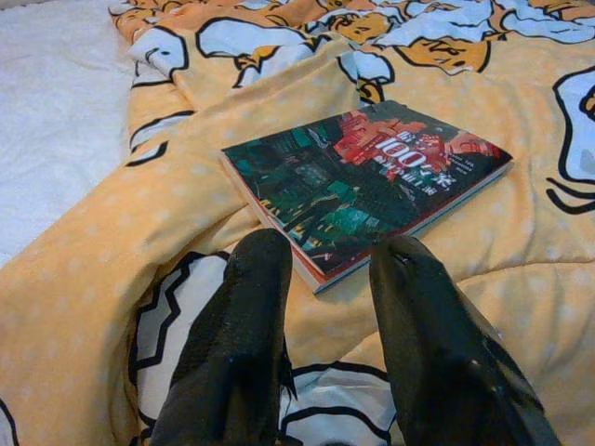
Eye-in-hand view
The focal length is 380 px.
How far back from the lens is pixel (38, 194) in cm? About 38 centimetres.
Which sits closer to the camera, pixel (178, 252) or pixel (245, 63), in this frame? Pixel (178, 252).
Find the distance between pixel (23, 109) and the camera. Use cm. About 54 centimetres.
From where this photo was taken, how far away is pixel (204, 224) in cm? About 26 centimetres.
